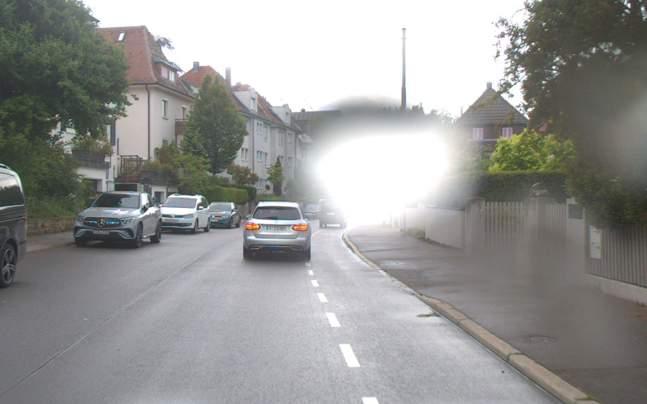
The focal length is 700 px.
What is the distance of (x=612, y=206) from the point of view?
9386mm

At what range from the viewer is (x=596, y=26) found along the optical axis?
8668 mm

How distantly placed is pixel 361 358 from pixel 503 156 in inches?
786

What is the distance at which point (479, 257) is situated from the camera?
17.2m

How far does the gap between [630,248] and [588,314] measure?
1.83 m

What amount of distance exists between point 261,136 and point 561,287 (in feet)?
217

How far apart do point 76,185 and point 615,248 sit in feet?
81.3

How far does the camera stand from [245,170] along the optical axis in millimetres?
64865

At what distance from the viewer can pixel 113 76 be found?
23.9 meters

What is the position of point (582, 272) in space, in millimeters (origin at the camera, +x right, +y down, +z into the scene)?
(4050, 1058, 11145)

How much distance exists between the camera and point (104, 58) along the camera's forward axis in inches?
937

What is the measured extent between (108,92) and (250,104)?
165 feet

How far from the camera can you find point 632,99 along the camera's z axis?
31.6ft

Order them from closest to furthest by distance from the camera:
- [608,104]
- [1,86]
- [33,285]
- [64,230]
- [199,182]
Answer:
[608,104] → [33,285] → [1,86] → [64,230] → [199,182]

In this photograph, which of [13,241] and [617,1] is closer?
[617,1]

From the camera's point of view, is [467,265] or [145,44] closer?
[467,265]

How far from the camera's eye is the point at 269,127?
79.7m

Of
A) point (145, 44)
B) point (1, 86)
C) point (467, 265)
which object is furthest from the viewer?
point (145, 44)

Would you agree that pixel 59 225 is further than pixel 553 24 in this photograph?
Yes

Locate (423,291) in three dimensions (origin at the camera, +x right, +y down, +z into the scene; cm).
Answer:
(157, 134, 1110)

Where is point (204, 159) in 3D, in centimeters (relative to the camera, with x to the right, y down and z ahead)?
(-924, -316, 5429)

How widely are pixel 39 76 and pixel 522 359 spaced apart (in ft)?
59.2

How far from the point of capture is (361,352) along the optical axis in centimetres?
701
